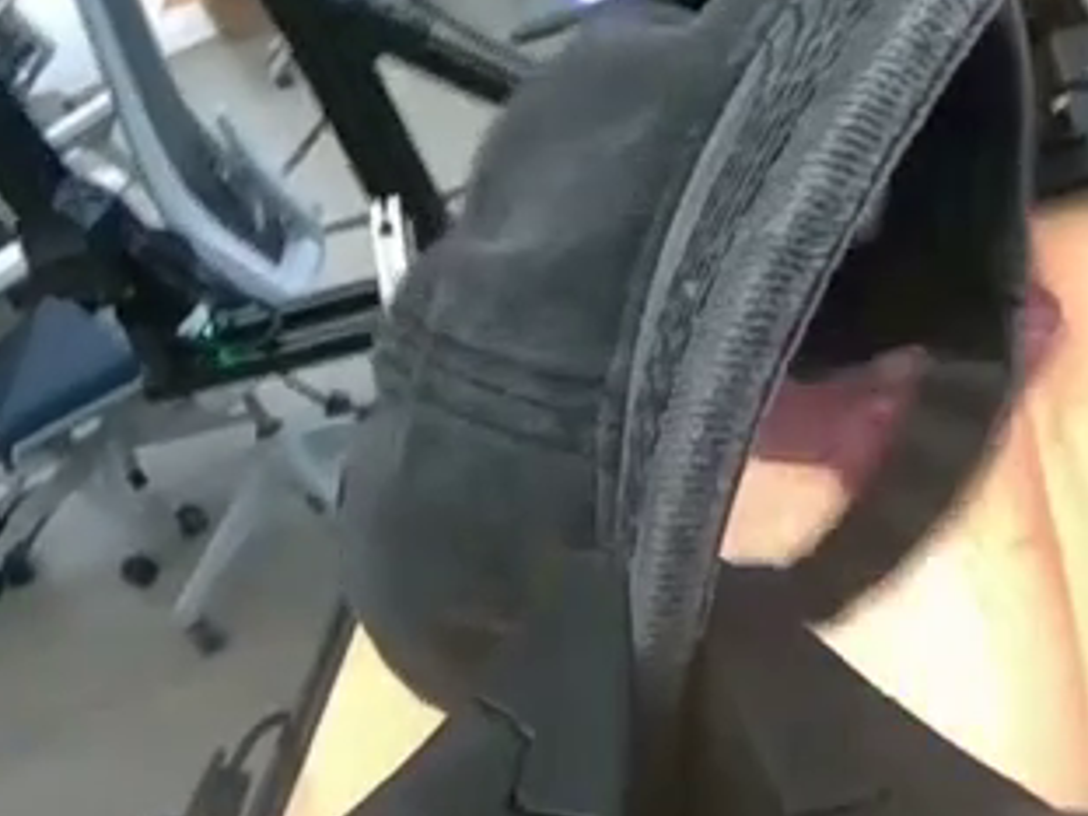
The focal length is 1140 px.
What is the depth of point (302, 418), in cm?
238.4
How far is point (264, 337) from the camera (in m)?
0.871
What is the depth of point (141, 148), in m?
1.623
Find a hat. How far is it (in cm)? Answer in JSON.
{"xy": [739, 215], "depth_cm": 9.3}
